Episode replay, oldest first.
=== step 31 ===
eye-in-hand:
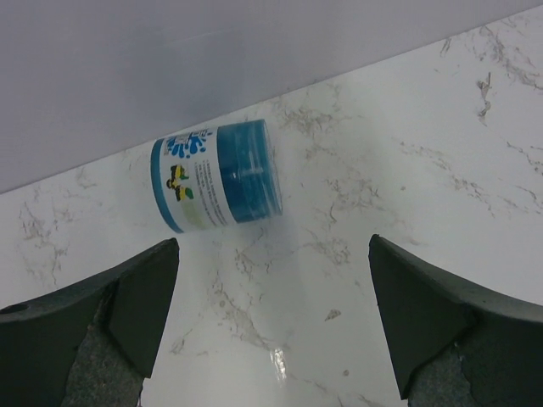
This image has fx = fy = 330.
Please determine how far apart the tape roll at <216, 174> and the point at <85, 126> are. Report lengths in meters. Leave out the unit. 0.110
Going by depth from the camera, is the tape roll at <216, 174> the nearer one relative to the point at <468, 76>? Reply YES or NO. YES.
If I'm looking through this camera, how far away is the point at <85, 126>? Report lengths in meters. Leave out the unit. 0.228
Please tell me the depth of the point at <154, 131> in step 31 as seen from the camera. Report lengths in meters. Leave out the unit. 0.260
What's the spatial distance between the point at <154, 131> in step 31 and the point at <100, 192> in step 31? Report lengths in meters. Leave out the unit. 0.066
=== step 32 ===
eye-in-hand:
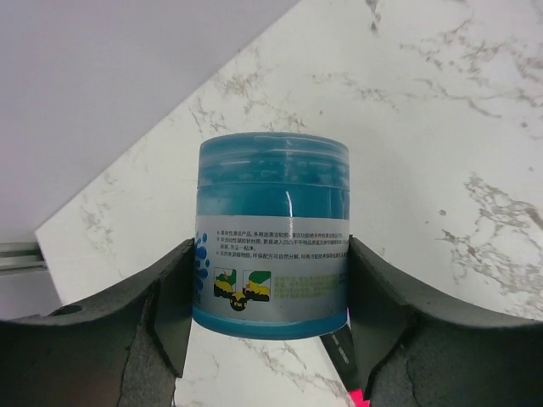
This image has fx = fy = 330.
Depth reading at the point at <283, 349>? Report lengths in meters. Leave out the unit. 0.294
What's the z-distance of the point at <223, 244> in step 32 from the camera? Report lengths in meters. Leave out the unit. 0.114
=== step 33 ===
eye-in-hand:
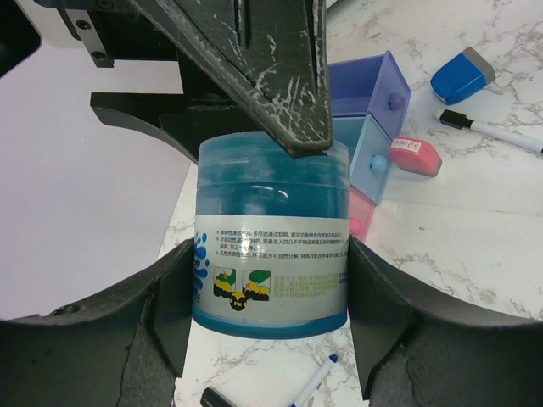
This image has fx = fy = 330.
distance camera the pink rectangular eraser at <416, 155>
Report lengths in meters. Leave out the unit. 0.325
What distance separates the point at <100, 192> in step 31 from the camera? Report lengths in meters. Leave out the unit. 0.264
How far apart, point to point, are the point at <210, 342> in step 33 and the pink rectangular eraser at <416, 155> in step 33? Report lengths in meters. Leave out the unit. 0.374
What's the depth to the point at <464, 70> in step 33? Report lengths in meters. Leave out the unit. 0.347
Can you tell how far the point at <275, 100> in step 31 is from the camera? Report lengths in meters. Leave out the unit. 0.267
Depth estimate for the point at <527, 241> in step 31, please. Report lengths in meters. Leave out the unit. 0.227
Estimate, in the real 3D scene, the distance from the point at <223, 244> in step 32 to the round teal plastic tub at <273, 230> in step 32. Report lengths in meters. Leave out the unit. 0.018
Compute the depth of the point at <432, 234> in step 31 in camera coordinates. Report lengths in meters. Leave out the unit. 0.234
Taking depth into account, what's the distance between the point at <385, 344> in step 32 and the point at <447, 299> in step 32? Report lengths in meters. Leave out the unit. 0.021
